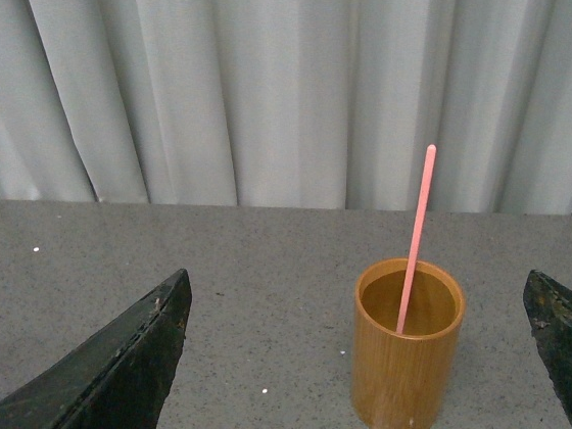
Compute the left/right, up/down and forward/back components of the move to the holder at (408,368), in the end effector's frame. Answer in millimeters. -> In gripper coordinates, the offset from the fingertips to the holder at (408,368) is 56 millimeters to the right, 182 millimeters down and 108 millimeters forward.
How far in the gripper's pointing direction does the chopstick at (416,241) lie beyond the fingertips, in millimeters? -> Around 174 millimeters to go.
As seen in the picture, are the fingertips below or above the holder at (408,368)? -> The fingertips appear above the holder at (408,368) in the picture.
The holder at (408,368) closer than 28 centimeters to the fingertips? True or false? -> True
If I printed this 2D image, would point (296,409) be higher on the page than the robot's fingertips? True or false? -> False.
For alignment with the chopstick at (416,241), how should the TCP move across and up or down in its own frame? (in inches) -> The gripper should go 2.7 inches to the right and 4.8 inches down.
